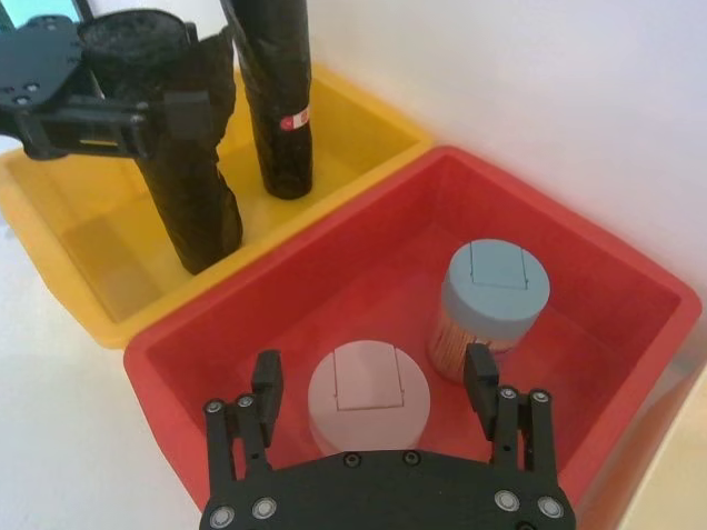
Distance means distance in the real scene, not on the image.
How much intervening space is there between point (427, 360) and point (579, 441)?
0.325 ft

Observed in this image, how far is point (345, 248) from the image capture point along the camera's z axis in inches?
10.46

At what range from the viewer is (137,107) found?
0.581ft

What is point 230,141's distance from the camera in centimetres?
36.7

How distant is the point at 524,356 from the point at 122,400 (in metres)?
0.241

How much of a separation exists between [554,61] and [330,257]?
166 millimetres

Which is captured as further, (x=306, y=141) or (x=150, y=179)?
(x=306, y=141)

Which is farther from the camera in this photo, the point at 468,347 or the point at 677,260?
the point at 677,260

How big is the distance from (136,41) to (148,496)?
0.725 ft

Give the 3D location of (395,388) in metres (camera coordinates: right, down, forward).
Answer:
(0.017, 0.049, 0.173)

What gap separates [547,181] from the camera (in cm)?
27.9

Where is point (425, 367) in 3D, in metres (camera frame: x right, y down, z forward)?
(0.043, 0.062, 0.264)

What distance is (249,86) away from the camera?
0.900ft

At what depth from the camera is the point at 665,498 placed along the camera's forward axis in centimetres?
22.6

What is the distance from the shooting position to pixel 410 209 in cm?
29.5

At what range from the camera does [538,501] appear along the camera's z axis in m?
0.098

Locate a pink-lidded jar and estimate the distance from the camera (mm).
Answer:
(366, 408), 169 mm
